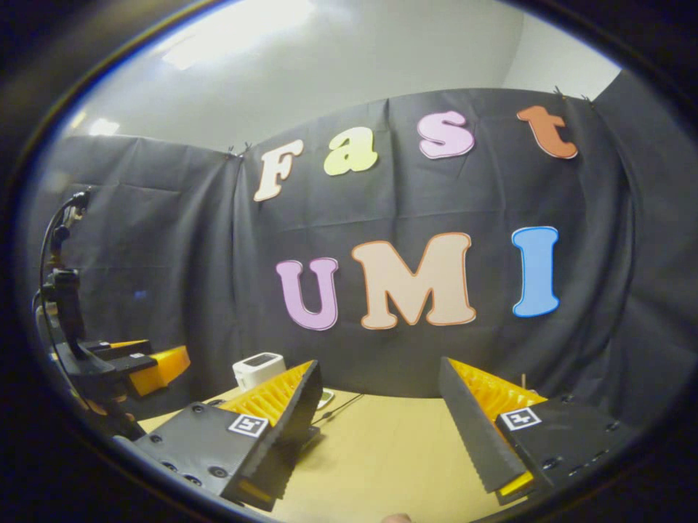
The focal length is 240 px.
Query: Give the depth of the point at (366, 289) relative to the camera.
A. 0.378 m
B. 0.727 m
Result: B
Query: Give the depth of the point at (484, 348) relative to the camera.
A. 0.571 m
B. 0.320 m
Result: A
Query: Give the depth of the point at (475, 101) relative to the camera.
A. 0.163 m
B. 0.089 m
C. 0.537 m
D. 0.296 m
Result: C
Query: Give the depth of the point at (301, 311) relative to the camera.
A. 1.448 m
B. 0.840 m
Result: B
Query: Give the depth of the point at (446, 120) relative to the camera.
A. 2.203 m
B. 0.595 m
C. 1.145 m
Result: B
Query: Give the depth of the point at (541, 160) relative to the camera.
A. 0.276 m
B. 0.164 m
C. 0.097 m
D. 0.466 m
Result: D
